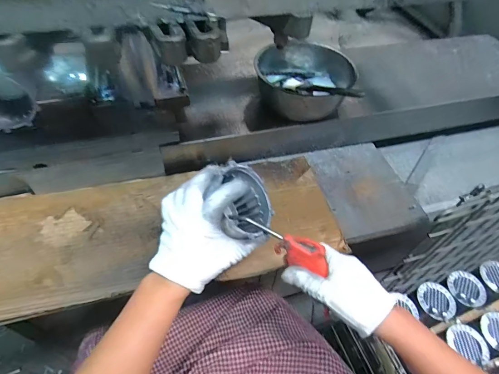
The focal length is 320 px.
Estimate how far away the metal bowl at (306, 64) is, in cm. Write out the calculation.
Opposite edges: (256, 74), (358, 75)
Physical span ~ 20.0 cm
Span in the image = sqrt((358 - 256)**2 + (75 - 74)**2) = 102 px
Depth = focal length * physical span / span in the image = 320 * 20.0 / 102 = 62.7 cm
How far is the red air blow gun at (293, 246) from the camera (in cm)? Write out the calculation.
Opposite edges: (228, 217), (325, 251)
Physical span ~ 13.0 cm
Span in the image = sqrt((325 - 228)**2 + (251 - 217)**2) = 103 px
Depth = focal length * physical span / span in the image = 320 * 13.0 / 103 = 40.4 cm
